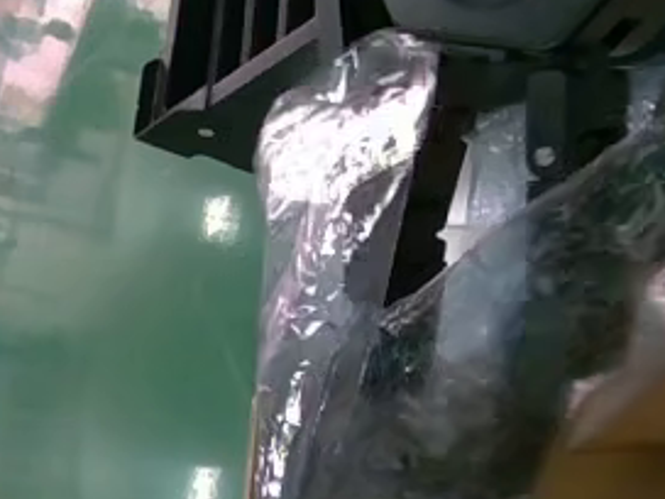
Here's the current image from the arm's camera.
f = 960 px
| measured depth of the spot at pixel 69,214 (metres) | 3.52 |
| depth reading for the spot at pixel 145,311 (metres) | 2.83 |
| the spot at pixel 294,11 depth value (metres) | 0.62 |
